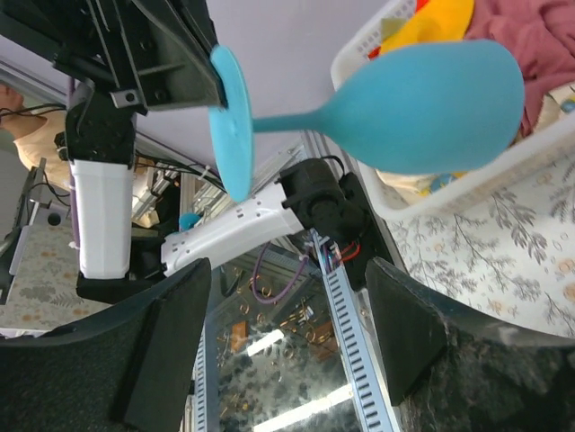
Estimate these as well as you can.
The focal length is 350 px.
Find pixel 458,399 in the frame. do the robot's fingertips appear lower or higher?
Higher
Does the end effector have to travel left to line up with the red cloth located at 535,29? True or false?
False
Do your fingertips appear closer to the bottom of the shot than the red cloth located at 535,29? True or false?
True
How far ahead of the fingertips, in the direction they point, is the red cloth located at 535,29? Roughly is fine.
26 cm
